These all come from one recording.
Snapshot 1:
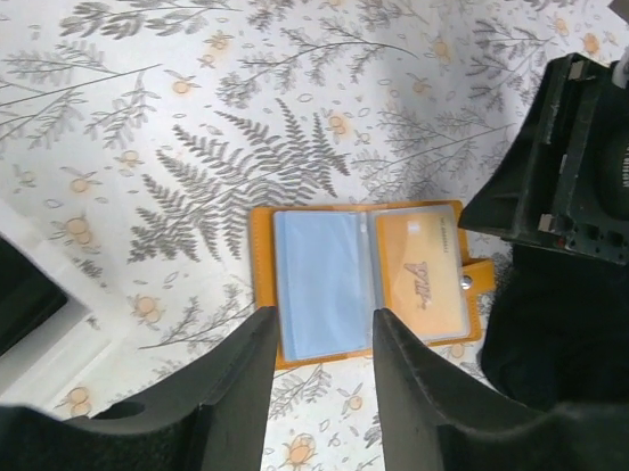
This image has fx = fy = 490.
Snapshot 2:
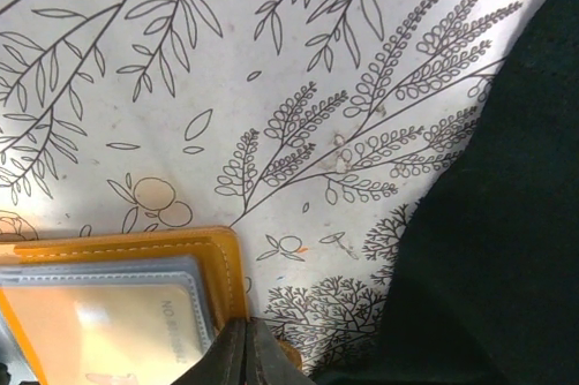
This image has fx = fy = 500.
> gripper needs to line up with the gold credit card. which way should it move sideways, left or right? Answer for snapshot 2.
left
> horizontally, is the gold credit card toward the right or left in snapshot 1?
right
